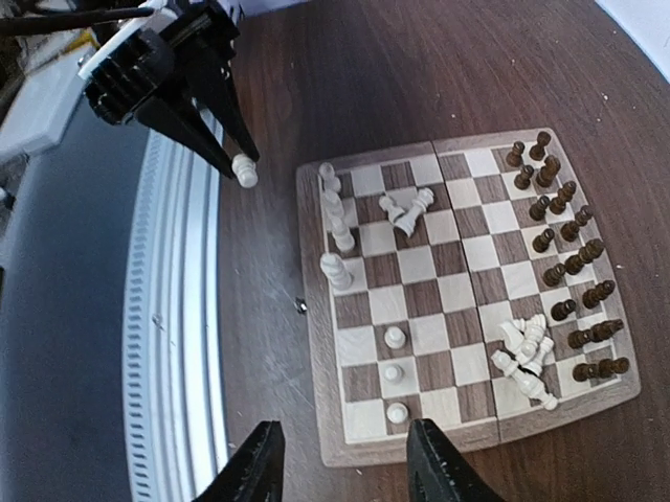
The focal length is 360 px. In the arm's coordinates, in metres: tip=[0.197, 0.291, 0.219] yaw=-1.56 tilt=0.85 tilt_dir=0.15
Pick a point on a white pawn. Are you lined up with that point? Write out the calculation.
White pawn: pixel (531, 386)
Spot straight below the gripper: (381, 414)
Error right in the picture ≈ 0.118 m
Error up in the picture ≈ 0.010 m
Picture right, in the arm's axes = (cos(yaw), sin(yaw)) = (cos(-1.56), sin(-1.56)) = (0.011, -1.000)
Picture up, in the arm's axes = (-sin(yaw), cos(yaw)) = (1.000, 0.011)
Move = error right · picture right + error up · picture up = 0.118 · (0.011, -1.000) + 0.010 · (1.000, 0.011) = (0.011, -0.118) m
New position = tip + move = (0.197, 0.291) + (0.011, -0.118) = (0.208, 0.173) m
Distance to move = √(0.011² + (-0.118)²) = 0.119 m
Lined up (within 0.02 m)? 0.119 ≥ 0.02, so no
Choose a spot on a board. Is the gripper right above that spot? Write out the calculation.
Board: pixel (466, 274)
Spot straight below the gripper: (381, 414)
Error right in the picture ≈ 0.077 m
Error up in the picture ≈ 0.110 m
Picture right, in the arm's axes = (cos(yaw), sin(yaw)) = (cos(-1.56), sin(-1.56)) = (0.011, -1.000)
Picture up, in the arm's axes = (-sin(yaw), cos(yaw)) = (1.000, 0.011)
Move = error right · picture right + error up · picture up = 0.077 · (0.011, -1.000) + 0.110 · (1.000, 0.011) = (0.111, -0.076) m
New position = tip + move = (0.197, 0.291) + (0.111, -0.076) = (0.308, 0.215) m
Distance to move = √(0.111² + (-0.076)²) = 0.135 m
Lined up (within 0.02 m)? 0.135 ≥ 0.02, so no
